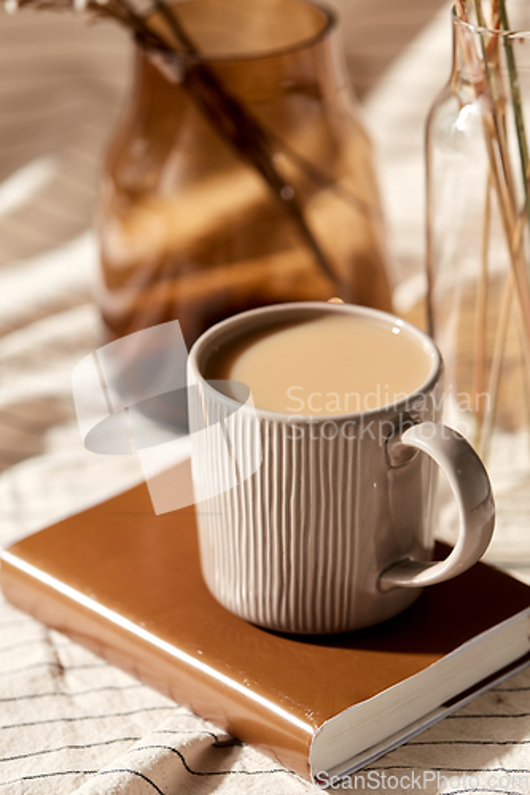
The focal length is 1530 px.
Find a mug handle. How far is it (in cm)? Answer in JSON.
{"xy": [467, 501], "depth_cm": 48.7}
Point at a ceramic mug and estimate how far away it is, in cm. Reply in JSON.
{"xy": [325, 493], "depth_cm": 50.4}
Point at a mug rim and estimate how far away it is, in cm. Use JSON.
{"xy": [312, 307], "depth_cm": 55.4}
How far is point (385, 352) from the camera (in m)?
0.531
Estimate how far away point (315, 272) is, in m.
0.708
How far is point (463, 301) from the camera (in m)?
0.632
